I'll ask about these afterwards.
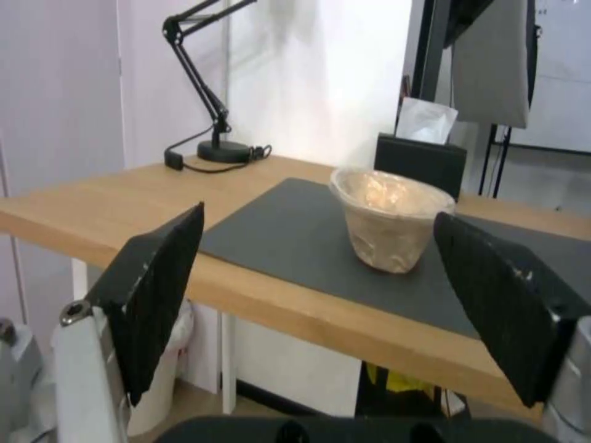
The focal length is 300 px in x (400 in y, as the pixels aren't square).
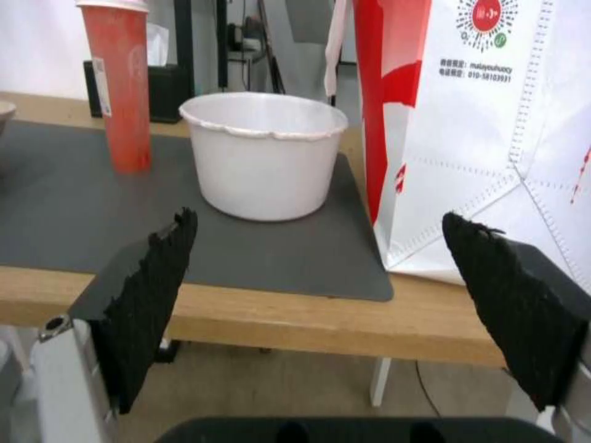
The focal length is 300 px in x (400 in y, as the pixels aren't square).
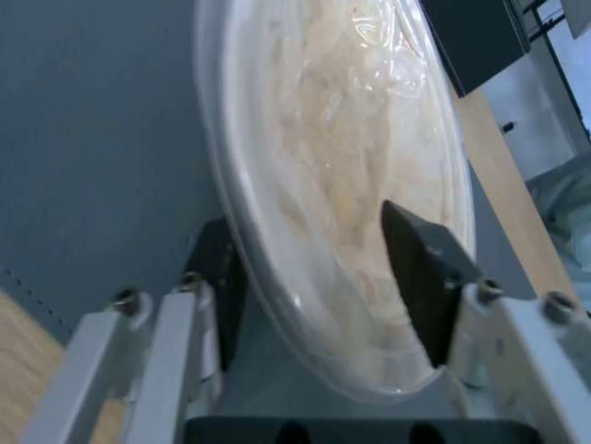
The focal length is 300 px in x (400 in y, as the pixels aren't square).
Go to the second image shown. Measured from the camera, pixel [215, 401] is 108.5 centimeters away.
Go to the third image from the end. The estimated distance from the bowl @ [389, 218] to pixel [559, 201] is 311.3 centimeters.
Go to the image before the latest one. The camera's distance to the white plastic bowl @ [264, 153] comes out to 34.7 centimeters.
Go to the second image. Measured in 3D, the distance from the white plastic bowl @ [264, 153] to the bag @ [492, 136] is 23.3 centimeters.
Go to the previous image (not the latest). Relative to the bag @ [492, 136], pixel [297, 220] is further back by 12.2 centimeters.
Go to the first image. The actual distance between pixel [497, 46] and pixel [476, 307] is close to 195.2 centimeters.
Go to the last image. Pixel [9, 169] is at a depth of 10.0 centimeters.
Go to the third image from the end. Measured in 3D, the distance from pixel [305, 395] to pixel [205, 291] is 94.3 centimeters.
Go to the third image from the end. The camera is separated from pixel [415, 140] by 70.9 centimeters.
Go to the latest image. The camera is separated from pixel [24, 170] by 10.2 centimeters.
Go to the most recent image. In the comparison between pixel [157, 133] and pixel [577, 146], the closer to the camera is pixel [157, 133].
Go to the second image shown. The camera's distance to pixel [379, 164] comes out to 31.9 centimeters.
